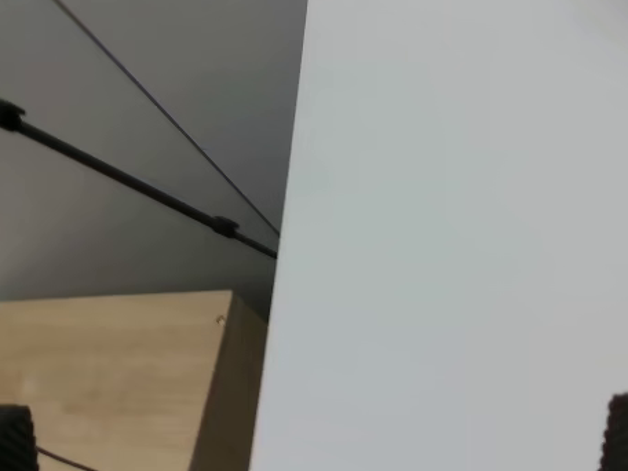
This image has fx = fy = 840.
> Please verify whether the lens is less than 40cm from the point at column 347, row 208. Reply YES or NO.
NO
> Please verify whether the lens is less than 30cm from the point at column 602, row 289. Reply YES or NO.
NO
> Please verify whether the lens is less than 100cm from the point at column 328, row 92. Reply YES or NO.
YES
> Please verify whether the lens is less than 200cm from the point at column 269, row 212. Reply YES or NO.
YES
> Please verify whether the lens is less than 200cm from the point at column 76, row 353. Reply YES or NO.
YES
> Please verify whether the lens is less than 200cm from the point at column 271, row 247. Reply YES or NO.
YES
